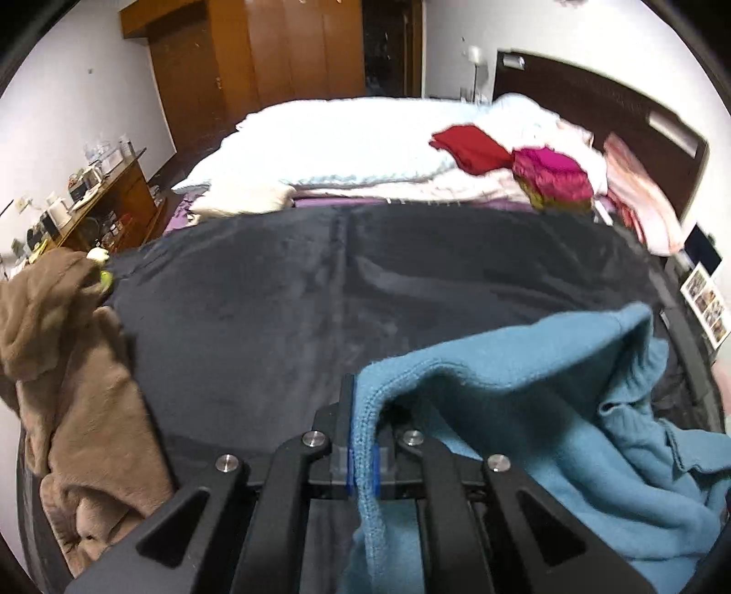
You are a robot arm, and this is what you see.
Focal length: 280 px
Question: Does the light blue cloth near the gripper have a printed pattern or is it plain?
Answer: The light blue cloth is plain, with no printed pattern.

Question: From where this photo was taken, how far away is the spot at (319, 292)?
Answer: 29.9 cm.

Question: From the camera, how far is the spot at pixel (307, 351)?
Answer: 25.8 cm.

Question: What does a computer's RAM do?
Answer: It temporarily holds the data and programs the computer is currently using.

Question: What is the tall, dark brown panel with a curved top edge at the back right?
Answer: It is the headboard of a bed.

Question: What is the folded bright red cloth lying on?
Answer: The bed

